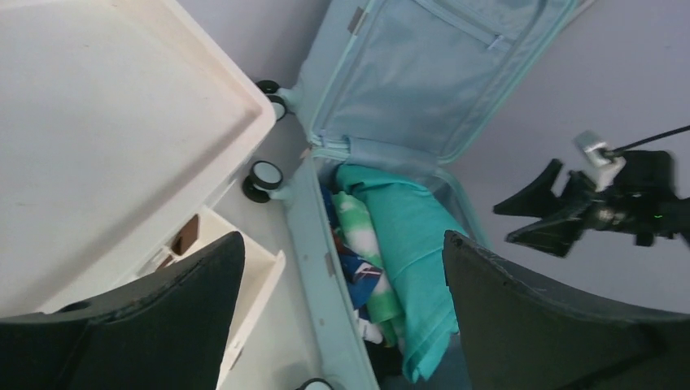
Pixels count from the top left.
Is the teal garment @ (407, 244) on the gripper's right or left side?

Right, judging by the image.

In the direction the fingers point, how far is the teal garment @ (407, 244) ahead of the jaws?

185 mm.

